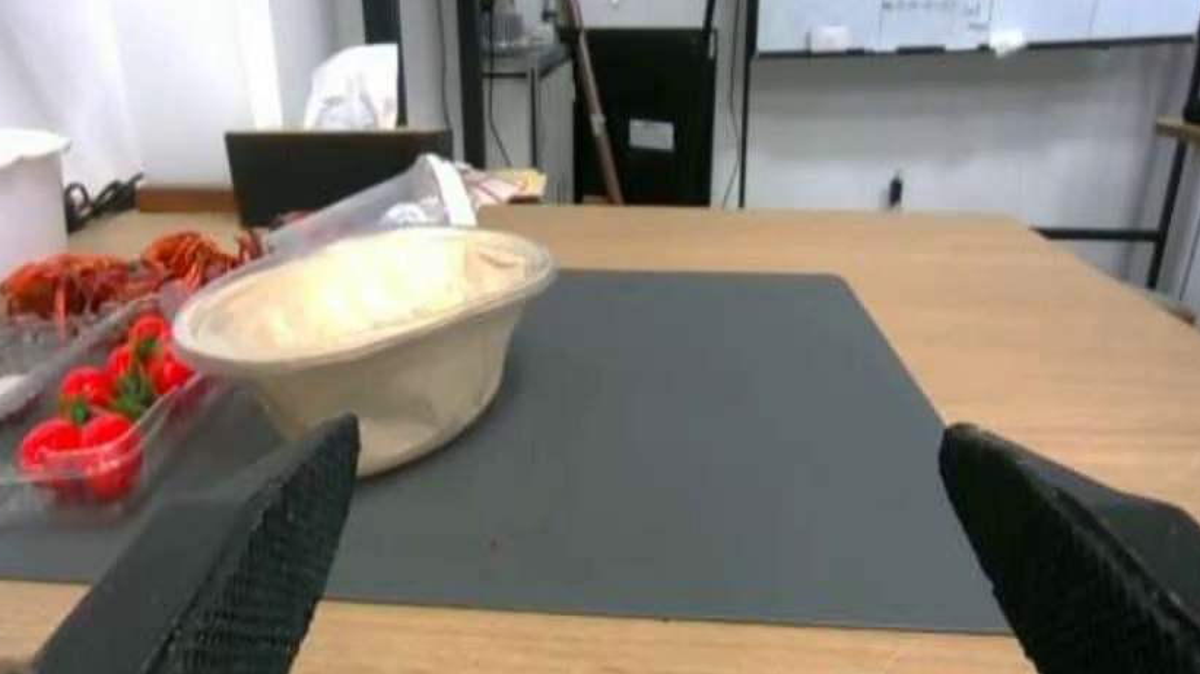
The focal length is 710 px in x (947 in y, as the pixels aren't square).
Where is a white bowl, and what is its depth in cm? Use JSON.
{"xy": [421, 374], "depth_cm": 33.0}
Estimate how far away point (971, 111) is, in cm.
267.1
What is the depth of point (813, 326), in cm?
51.3
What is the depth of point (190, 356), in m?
0.299
